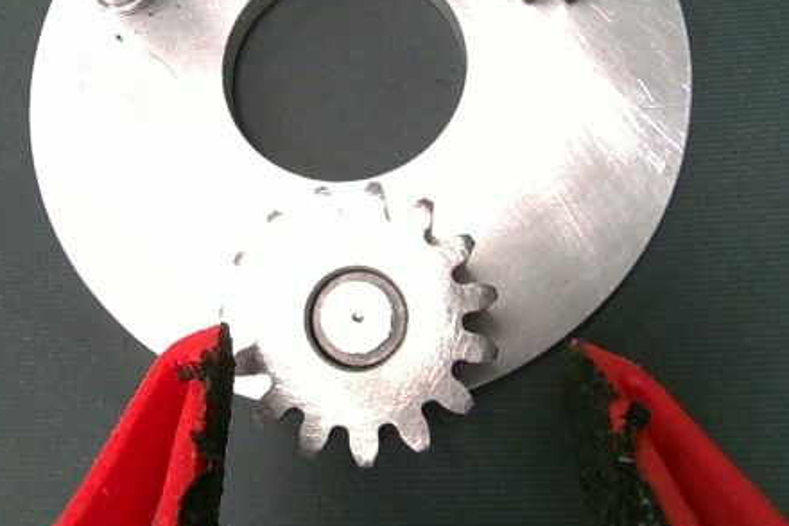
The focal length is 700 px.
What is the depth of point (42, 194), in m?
0.151
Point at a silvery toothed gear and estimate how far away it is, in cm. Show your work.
Position in the image: (354, 300)
Opposite edges: (264, 405), (455, 237)
Size in pixels = √((455 - 264)² + (405 - 237)²) = 254 px
Real size ≈ 3.7 cm
Distance from the camera = focal length · real size / size in pixels = 700 · 3.7 / 254 = 10.2 cm
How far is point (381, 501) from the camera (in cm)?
13.0
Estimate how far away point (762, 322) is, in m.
0.130
